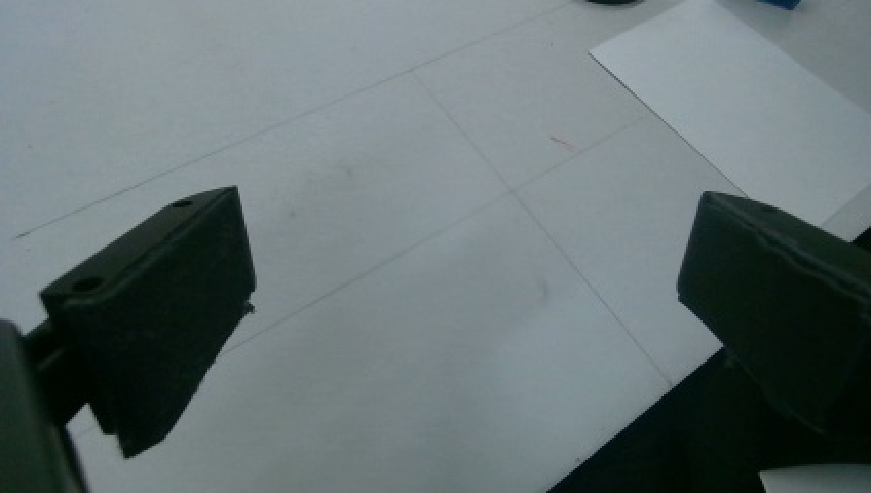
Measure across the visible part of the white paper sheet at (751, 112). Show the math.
Real span ≈ 15.0 cm
Edge pixels: (635, 26), (859, 193)
Span in the image = √((859 − 635)² + (193 − 26)²) = 279 px
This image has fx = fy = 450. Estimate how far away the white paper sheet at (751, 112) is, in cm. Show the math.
Distance from the camera = focal length × real span ÷ span in the image = 450 × 15.0 ÷ 279 = 24.2 cm
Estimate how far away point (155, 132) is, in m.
0.214
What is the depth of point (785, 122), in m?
0.245
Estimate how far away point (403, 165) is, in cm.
21.6
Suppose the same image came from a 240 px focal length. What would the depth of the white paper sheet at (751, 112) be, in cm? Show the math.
Distance from the camera = focal length × real span ÷ span in the image = 240 × 15.0 ÷ 279 = 12.9 cm
